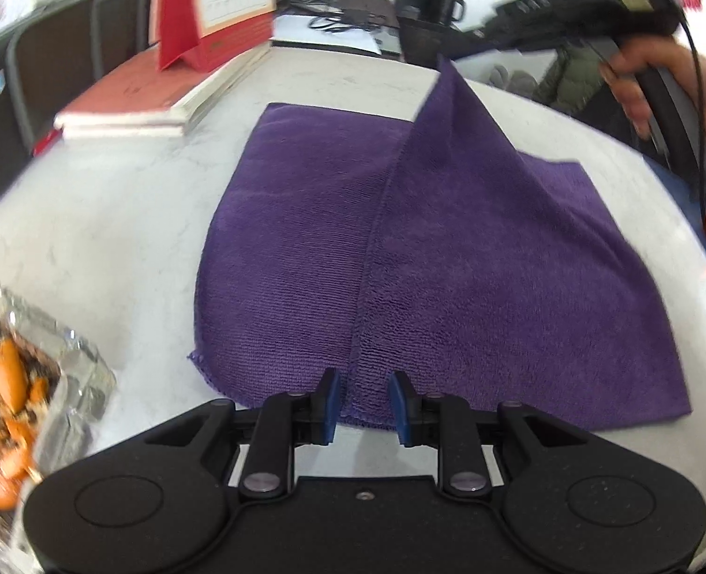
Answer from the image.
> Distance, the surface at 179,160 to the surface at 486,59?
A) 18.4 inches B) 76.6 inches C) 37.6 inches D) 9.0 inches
B
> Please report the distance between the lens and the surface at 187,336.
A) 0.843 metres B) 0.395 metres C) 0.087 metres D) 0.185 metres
D
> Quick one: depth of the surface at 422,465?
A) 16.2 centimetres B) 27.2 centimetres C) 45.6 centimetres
A
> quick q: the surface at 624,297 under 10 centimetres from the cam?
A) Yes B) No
B
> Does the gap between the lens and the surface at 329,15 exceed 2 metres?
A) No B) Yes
A
